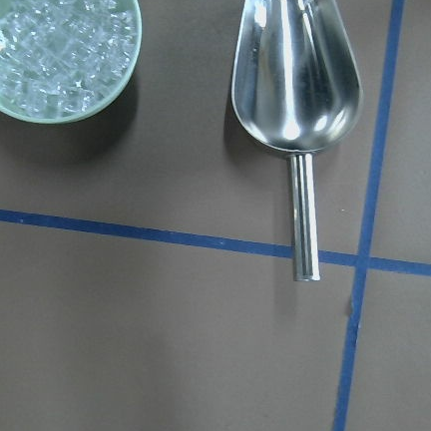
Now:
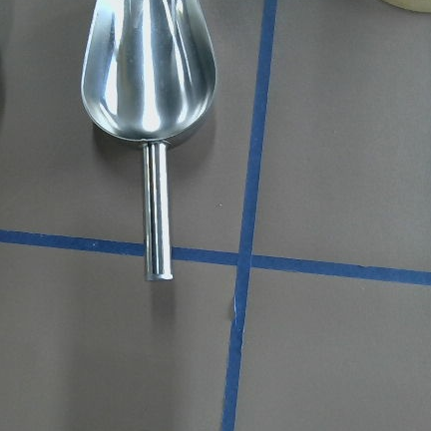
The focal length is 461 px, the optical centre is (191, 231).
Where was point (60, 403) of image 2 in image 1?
[187, 389]
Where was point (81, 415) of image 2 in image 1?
[207, 400]
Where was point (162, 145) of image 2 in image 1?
[308, 155]
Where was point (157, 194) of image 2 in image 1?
[305, 201]
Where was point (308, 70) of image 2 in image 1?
[427, 87]
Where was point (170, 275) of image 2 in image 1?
[318, 277]
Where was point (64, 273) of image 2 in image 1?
[193, 269]
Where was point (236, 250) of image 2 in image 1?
[356, 252]
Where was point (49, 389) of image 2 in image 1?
[177, 376]
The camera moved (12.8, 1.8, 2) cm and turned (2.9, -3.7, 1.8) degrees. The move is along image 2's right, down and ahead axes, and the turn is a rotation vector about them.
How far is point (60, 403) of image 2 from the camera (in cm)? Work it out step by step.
In image 1: (187, 389)
Lens distortion: small
Without the rotation = (187, 389) rotated by (-2.9, 3.7, -1.8) degrees = (222, 415)
Disparity in x = 222 - 60 = 162 px
Pixels from centre = 222 - 191 = 31 px
Depth = (focal length * move right - pixels from centre * move ahead) / disparity = (461 * 12.8 - 31 * 2) / 162 = (5900.8 - 62) / 162 = 5838.8 / 162 = 36.0 cm
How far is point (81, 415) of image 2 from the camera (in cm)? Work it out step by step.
In image 1: (207, 400)
Lens distortion: small
Without the rotation = (207, 400) rotated by (-2.9, 3.7, -1.8) degrees = (243, 427)
Disparity in x = 243 - 81 = 162 px
Pixels from centre = 243 - 191 = 52 px
Depth = (focal length * move right - pixels from centre * move ahead) / disparity = (461 * 12.8 - 52 * 2) / 162 = (5900.8 - 104) / 162 = 5796.8 / 162 = 35.8 cm
